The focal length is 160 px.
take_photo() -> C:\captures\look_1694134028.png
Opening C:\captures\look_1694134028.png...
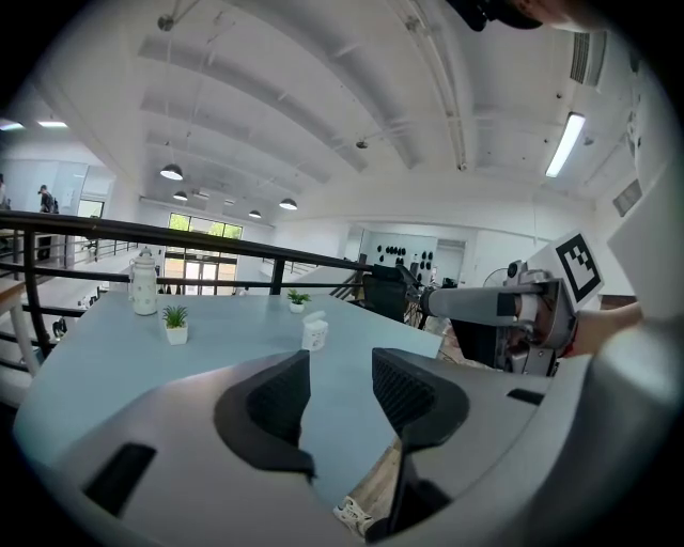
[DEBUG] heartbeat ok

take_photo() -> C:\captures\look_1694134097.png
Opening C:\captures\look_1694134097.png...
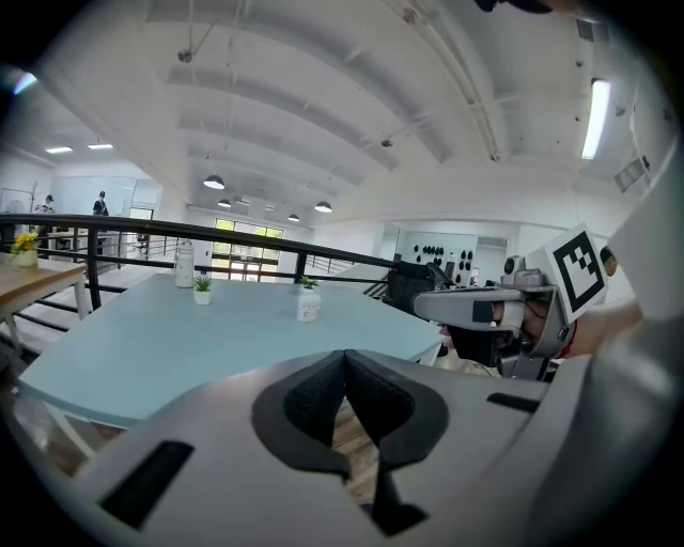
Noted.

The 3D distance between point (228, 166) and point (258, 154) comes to 1.22 metres.
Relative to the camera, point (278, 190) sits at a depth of 5.77 metres.
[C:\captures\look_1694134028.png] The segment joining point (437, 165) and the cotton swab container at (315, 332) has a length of 4.42 metres.
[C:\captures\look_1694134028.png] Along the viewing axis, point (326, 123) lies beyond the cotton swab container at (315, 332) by 2.31 metres.
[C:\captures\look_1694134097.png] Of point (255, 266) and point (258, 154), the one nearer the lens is point (258, 154).
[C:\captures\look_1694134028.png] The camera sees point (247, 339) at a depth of 0.40 metres.
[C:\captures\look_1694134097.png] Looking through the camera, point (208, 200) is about 4.92 metres away.
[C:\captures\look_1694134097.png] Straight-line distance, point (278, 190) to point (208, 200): 2.82 metres.
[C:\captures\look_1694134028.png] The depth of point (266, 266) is 6.33 metres.
